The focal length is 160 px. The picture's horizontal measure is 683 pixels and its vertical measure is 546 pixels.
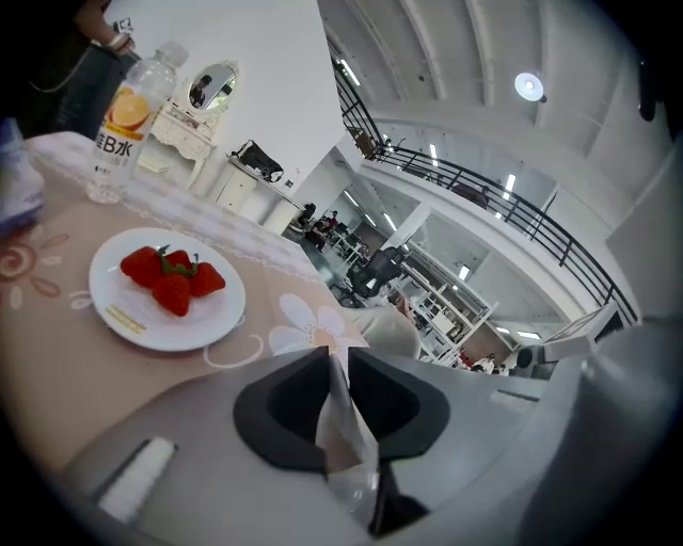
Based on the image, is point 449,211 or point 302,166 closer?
point 302,166

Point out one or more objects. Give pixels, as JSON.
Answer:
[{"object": "wrapper", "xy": [344, 426]}]

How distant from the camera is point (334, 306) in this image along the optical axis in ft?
1.074

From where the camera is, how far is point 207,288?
0.121 m

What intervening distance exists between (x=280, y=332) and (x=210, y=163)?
203.5cm

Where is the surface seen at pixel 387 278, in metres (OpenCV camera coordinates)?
(0.675, 0.138, 2.275)

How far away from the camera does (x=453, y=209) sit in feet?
8.129

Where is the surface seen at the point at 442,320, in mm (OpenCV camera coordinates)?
(1608, 816, 2258)

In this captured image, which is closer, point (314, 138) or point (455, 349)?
point (314, 138)

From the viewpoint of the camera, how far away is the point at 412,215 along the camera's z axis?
289.3 centimetres

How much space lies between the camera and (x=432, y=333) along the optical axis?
245.7 cm

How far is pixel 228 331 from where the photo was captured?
0.117 m

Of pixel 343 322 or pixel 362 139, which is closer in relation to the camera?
pixel 343 322

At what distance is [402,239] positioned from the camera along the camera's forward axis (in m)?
2.896

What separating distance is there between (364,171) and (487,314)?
4.211 metres

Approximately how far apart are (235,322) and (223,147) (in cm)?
205.3

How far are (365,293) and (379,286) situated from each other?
23.1 cm

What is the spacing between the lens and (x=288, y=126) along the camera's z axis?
148.1 centimetres
